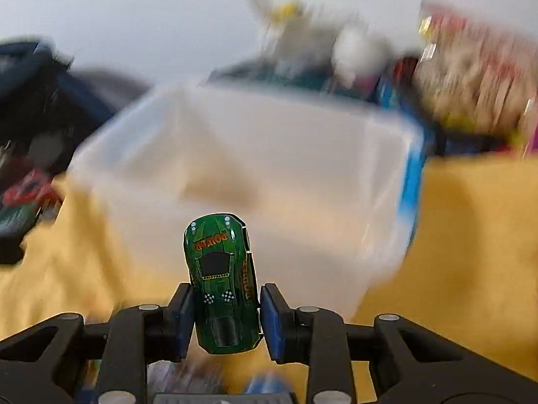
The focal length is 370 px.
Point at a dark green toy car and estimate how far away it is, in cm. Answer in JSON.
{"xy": [223, 285], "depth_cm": 13.0}
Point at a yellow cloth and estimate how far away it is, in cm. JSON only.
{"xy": [478, 231], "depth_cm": 32.9}
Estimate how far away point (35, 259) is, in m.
0.354
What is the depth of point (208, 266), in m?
0.131
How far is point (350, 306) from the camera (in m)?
0.240
